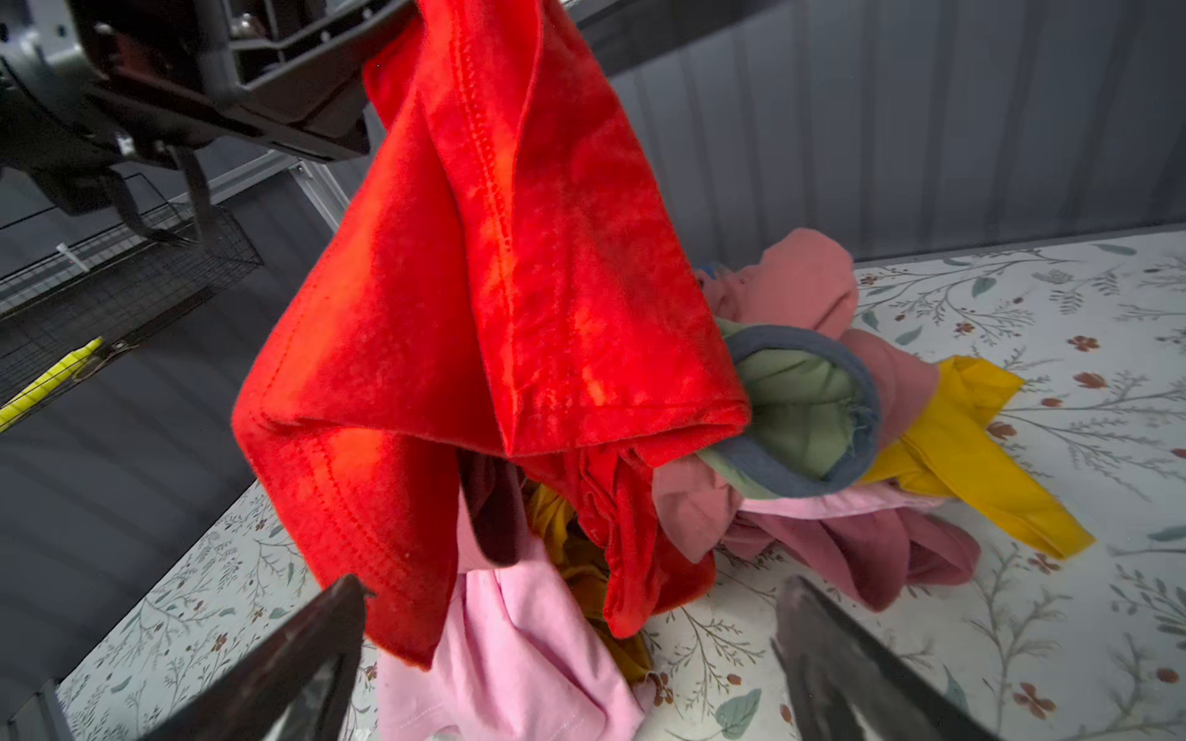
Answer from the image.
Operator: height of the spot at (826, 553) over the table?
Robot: approx. 9.7 centimeters
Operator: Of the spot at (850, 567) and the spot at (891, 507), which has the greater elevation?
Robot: the spot at (891, 507)
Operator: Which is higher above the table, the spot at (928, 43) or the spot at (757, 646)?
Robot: the spot at (928, 43)
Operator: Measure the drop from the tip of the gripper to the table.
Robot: approx. 24.1 centimeters
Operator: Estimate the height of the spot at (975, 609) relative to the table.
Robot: approx. 0.0 centimeters
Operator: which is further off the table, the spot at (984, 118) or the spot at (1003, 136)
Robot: the spot at (984, 118)
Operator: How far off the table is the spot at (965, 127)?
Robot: approx. 11.1 centimeters
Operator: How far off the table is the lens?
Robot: approx. 33.1 centimeters
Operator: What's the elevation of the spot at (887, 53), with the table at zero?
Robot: approx. 19.4 centimeters
